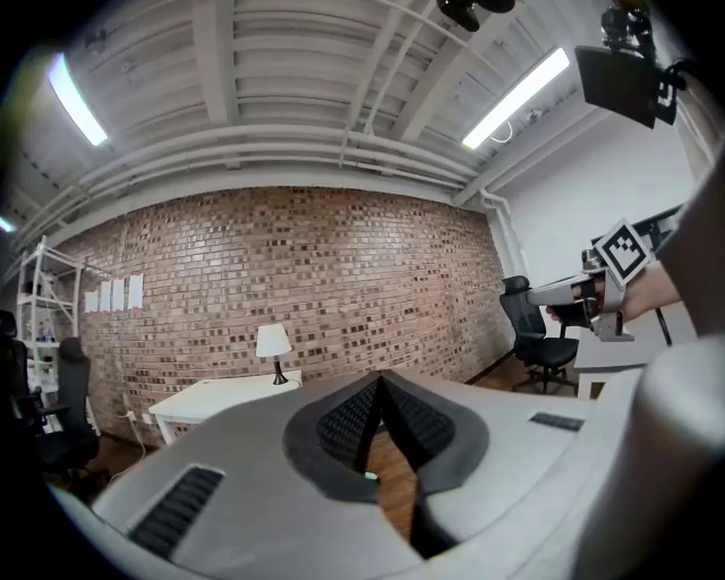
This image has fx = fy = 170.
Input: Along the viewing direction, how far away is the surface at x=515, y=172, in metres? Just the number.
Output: 1.424
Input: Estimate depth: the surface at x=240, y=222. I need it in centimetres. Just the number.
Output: 116.1
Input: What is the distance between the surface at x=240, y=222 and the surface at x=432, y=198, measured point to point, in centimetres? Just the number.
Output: 212.9
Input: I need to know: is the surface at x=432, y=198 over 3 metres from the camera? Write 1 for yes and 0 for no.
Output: 0
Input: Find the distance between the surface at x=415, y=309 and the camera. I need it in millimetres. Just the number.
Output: 1579
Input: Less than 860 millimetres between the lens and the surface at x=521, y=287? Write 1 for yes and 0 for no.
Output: 0
